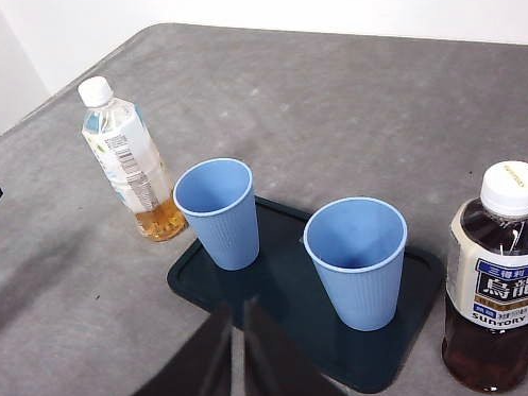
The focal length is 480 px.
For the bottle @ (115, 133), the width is 2.4 in.
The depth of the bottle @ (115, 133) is 19.0 in.
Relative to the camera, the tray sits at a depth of 16.7 in.
